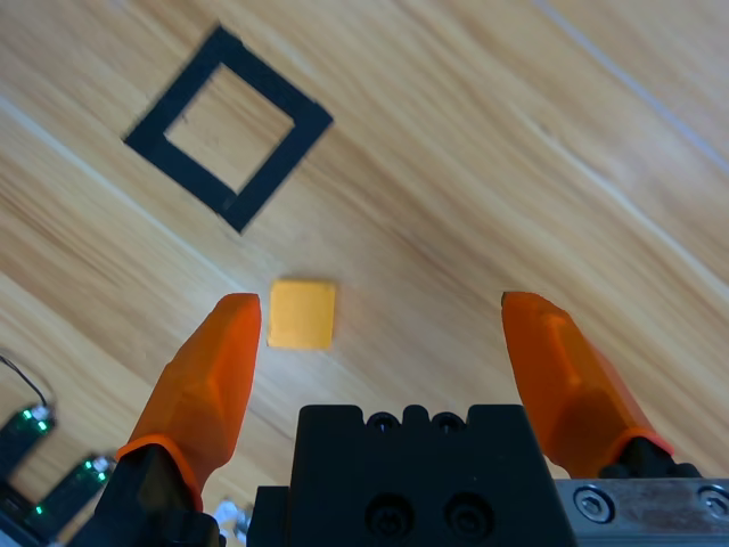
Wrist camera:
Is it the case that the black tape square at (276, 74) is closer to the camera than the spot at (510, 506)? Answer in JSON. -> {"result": false}
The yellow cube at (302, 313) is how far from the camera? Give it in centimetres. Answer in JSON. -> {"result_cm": 26.8}
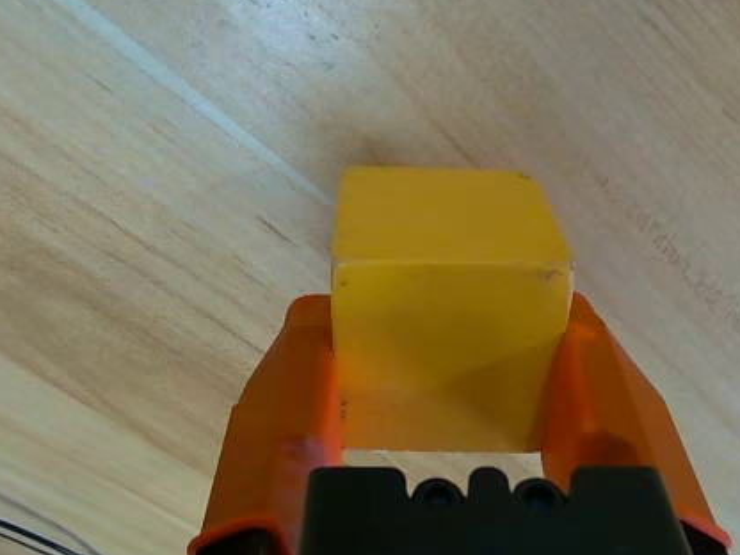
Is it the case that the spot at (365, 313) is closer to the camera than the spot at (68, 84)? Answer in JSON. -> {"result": true}
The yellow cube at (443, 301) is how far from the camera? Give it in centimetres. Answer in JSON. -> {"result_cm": 11.8}
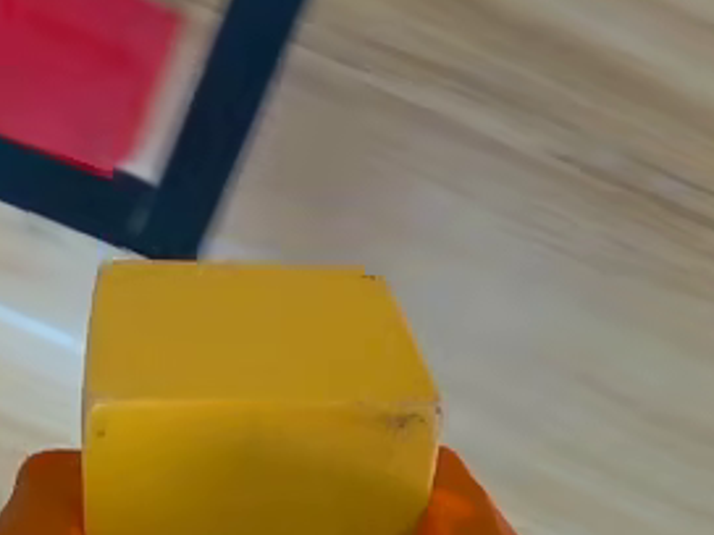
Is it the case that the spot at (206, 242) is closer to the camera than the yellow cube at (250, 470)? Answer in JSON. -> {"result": false}
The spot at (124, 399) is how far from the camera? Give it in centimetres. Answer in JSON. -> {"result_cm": 11.2}
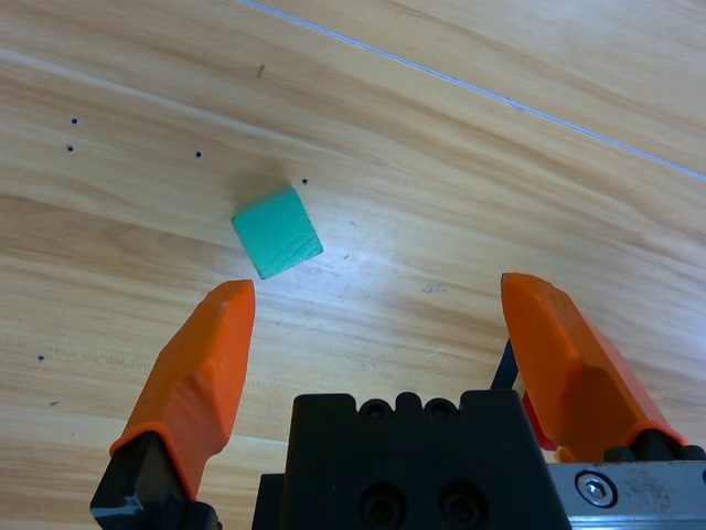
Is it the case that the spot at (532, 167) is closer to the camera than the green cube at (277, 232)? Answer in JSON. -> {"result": false}
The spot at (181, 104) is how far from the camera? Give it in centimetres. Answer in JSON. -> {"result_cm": 25.6}
